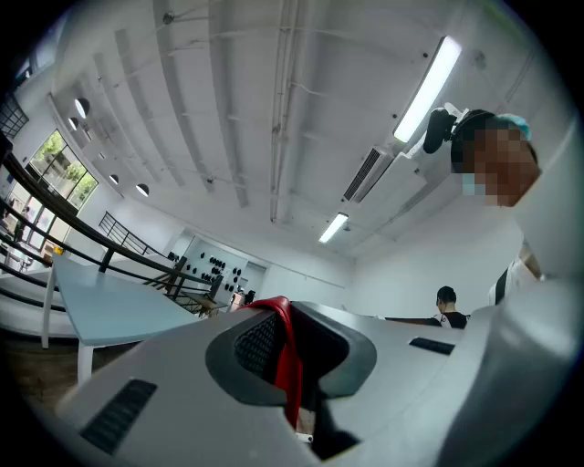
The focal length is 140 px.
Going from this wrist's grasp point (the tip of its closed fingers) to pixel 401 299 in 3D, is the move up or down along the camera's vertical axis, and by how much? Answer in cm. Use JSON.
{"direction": "down", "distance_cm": 119.1}

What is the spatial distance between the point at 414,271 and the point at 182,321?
3.353 metres

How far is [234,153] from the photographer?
2987 millimetres

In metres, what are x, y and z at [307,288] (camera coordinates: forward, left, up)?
(3.954, -0.504, -1.668)

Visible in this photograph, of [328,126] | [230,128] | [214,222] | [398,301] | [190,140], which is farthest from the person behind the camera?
[214,222]

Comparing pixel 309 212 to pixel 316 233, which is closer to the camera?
pixel 309 212

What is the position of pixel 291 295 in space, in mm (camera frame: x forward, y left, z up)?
(3826, -10, -1811)

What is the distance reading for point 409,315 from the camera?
1.706 m

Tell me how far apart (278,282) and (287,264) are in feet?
1.965

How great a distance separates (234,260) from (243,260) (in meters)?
0.425

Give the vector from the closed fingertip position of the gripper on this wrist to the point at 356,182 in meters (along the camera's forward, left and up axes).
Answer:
(1.693, -0.927, 0.781)

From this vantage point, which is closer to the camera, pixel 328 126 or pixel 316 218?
pixel 328 126

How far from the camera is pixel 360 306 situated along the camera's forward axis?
3136mm

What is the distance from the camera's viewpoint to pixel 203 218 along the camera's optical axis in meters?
4.496

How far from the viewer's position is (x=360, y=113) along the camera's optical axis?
1.478 metres

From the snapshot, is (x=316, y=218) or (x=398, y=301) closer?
(x=398, y=301)

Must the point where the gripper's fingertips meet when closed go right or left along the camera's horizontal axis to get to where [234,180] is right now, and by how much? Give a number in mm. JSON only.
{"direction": "left", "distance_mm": 1624}

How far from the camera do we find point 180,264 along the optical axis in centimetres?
362.7

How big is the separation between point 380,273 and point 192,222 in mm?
6143

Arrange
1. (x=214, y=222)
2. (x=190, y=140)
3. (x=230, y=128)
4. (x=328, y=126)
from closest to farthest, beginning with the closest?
(x=328, y=126) → (x=230, y=128) → (x=190, y=140) → (x=214, y=222)

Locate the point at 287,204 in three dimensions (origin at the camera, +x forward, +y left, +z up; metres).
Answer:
(3.918, 0.096, 0.831)

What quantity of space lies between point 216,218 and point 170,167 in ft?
8.347

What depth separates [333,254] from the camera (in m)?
4.516

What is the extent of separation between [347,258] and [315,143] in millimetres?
3706

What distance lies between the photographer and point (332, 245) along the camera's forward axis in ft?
14.513

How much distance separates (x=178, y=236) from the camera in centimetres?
451.1

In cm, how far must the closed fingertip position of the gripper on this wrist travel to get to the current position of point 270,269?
417.5
